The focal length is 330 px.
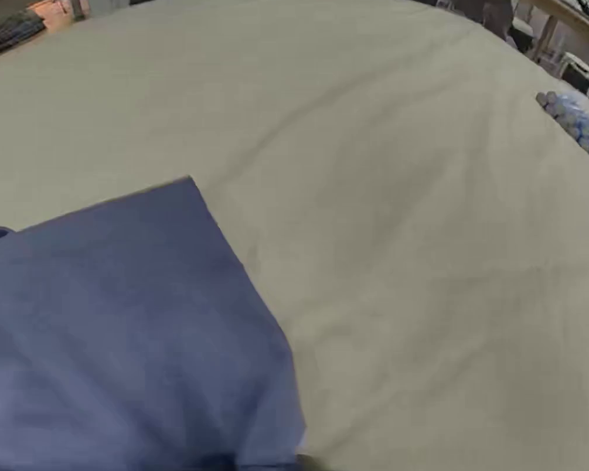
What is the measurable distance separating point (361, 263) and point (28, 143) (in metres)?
0.251

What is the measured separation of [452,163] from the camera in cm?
19.9

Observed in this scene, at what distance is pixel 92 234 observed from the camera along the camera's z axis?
0.395 feet

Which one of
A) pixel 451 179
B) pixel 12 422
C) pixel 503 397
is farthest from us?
pixel 451 179

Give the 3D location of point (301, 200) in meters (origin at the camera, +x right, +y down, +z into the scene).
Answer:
(0.004, -0.017, 0.162)

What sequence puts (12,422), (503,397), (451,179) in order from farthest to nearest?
(451,179) > (503,397) > (12,422)

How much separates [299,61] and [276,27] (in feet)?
0.375

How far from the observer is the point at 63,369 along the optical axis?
9.0cm

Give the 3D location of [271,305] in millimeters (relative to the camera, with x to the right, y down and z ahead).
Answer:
(-9, 27, 127)

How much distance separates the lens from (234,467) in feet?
0.270

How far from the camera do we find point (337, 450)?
0.311 ft

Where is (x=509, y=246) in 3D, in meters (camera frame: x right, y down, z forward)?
(0.118, 0.000, 0.162)

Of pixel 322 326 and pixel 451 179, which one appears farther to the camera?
pixel 451 179

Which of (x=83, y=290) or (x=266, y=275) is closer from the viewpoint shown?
(x=83, y=290)

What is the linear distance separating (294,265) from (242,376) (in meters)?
0.054

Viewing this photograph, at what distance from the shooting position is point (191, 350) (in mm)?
102

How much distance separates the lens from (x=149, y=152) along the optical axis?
0.182 metres

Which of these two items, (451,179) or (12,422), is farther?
(451,179)

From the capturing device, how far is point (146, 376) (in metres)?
0.095

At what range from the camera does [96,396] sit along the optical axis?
8.8 cm

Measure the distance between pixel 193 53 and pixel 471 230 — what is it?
10.86 inches

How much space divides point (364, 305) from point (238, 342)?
0.053 m

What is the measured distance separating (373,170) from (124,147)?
0.480ft
